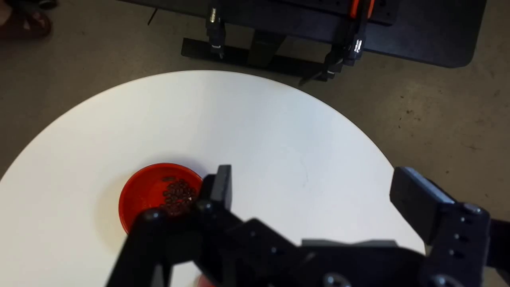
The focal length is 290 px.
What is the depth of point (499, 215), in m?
1.446
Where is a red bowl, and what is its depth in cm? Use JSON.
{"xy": [142, 197], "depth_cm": 53.3}
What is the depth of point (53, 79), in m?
1.313
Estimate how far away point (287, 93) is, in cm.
56.4
